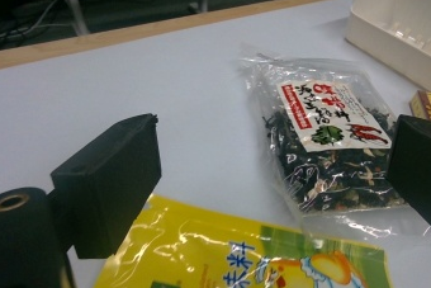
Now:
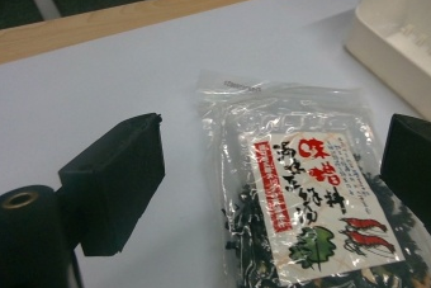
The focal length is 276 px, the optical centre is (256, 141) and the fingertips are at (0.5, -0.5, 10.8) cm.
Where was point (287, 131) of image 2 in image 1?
[304, 80]
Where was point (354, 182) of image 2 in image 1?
[356, 108]
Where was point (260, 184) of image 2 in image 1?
[287, 105]
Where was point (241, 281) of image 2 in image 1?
[279, 152]
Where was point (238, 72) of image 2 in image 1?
[267, 49]
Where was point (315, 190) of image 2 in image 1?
[326, 109]
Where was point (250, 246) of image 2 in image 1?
[284, 135]
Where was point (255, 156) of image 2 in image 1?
[282, 92]
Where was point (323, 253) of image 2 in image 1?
[335, 138]
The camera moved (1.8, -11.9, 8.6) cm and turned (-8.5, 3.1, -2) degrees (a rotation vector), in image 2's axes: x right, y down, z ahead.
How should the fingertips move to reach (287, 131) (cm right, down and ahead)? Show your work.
Match in image 1: (304, 80)
Lens distortion: small
With the camera's turn undone = (304, 80) rotated by (8.5, -3.1, 2) degrees = (293, 38)
Parallax in y = 38 - 131 = -93 px
Pixels from centre = 38 - 141 = -103 px
Depth = (focal length * move down - pixels from centre * move ahead) / parallax = (276 * (-11.9) - (-103) * 8.6) / (-93) = (-3284.4 - (-885.8)) / (-93) = -2398.6 / (-93) = 25.8 cm
Right of the camera = (x - centre x) * depth / focal length = (287 - 256) * 25.8 / 276 = 2.9 cm
Down from the camera = (y - centre y) * depth / focal length = (131 - 141) * 25.8 / 276 = -0.9 cm
From the fingertips = (right, down, depth) - fingertips = (2.9, -0.9, 25.8) - (0.5, -0.5, 10.8) = (2.4, -0.4, 15.0) cm
Between the fingers? no
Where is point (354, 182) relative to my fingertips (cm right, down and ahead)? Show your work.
Match in image 1: (356, 108)
Lens distortion: small
With the camera's turn undone = (356, 108) rotated by (8.5, -3.1, 2) degrees = (344, 70)
Parallax in y = 70 - 182 = -112 px
Pixels from centre = 70 - 141 = -71 px
Depth = (focal length * move down - pixels from centre * move ahead) / parallax = (276 * (-11.9) - (-71) * 8.6) / (-112) = (-3284.4 - (-610.6)) / (-112) = -2673.8 / (-112) = 23.9 cm
Right of the camera = (x - centre x) * depth / focal length = (354 - 256) * 23.9 / 276 = 8.5 cm
Down from the camera = (y - centre y) * depth / focal length = (182 - 141) * 23.9 / 276 = 3.6 cm
From the fingertips = (right, down, depth) - fingertips = (8.5, 3.6, 23.9) - (0.5, -0.5, 10.8) = (8.0, 4.1, 13.1) cm
Between the fingers? no
